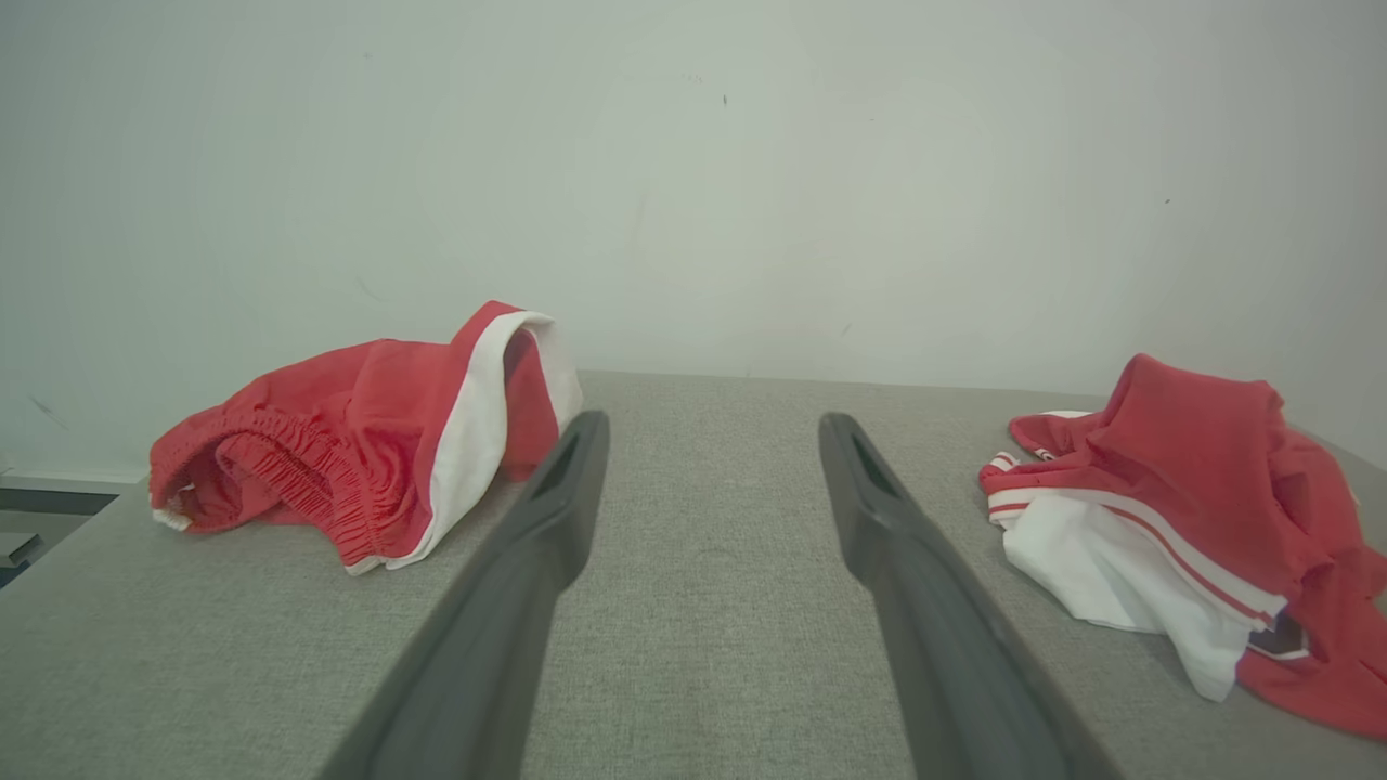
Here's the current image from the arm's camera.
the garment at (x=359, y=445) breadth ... 21.6 centimetres.
